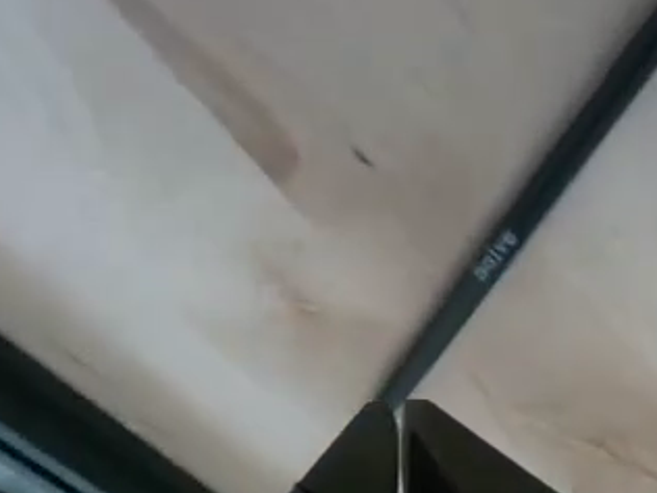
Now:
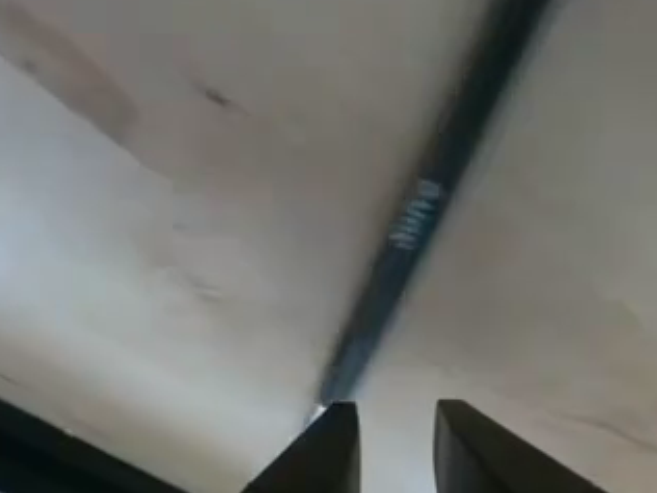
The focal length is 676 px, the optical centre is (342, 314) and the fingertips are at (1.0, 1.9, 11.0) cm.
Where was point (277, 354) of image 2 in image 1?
[344, 365]
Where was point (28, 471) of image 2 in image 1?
[112, 467]
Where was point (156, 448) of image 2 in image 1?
[209, 451]
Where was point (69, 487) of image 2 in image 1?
[143, 487]
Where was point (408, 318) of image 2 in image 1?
[462, 340]
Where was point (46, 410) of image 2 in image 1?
[121, 407]
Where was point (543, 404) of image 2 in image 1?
[556, 423]
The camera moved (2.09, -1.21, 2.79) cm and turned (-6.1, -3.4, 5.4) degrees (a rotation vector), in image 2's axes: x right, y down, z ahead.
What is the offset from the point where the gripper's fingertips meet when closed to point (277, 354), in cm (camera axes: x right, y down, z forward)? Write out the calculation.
In image 1: (344, 365)
Lens distortion: small
With the camera's turn undone = (344, 365) rotated by (6.1, 3.4, -5.4) degrees = (385, 291)
Shift in x = 385 - 277 = 108 px
Pixels from centre = 385 - 342 = 43 px
Depth = (focal length * move right - pixels from centre * move ahead) / shift = (676 * 2.09 - 43 * 2.79) / 108 = (1412.84 - 119.97) / 108 = 1292.87 / 108 = 12.0 cm
Right of the camera = (x - centre x) * depth / focal length = (277 - 342) * 12.0 / 676 = -1.2 cm
Down from the camera = (y - centre y) * depth / focal length = (354 - 314) * 12.0 / 676 = 0.7 cm
Offset = (right, down, depth) - fingertips = (-1.2, 0.7, 12.0) - (1.0, 1.9, 11.0) = (-2.2, -1.2, 1.0) cm
Between the fingers? maybe
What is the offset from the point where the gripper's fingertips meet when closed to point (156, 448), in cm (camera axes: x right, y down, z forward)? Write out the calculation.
In image 1: (209, 451)
Lens distortion: small
With the camera's turn undone = (209, 451) rotated by (6.1, 3.4, -5.4) degrees = (262, 386)
Shift in x = 262 - 156 = 106 px
Pixels from centre = 262 - 342 = -80 px
Depth = (focal length * move right - pixels from centre * move ahead) / shift = (676 * 2.09 - (-80) * 2.79) / 106 = (1412.84 - (-223.2)) / 106 = 1636.04 / 106 = 15.4 cm
Right of the camera = (x - centre x) * depth / focal length = (156 - 342) * 15.4 / 676 = -4.2 cm
Down from the camera = (y - centre y) * depth / focal length = (448 - 314) * 15.4 / 676 = 3.1 cm
Offset = (right, down, depth) - fingertips = (-4.2, 3.1, 15.4) - (1.0, 1.9, 11.0) = (-5.2, 1.2, 4.4) cm
Between the fingers? no
